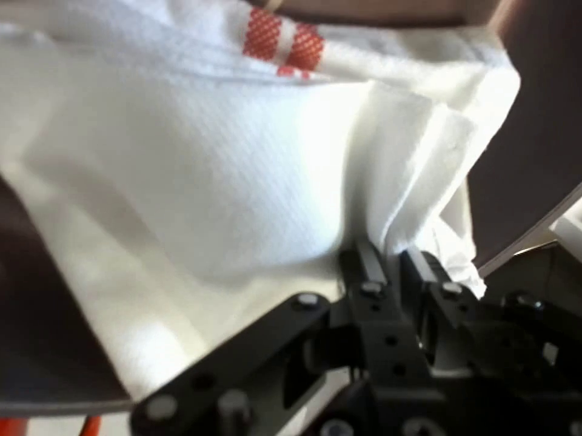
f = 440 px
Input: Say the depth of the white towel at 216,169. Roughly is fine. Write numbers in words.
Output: fourteen centimetres
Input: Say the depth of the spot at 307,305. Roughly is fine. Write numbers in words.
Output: twelve centimetres
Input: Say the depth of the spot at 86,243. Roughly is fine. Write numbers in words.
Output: sixteen centimetres
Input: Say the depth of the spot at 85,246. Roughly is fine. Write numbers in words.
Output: sixteen centimetres
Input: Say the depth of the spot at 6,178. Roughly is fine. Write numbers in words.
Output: fourteen centimetres
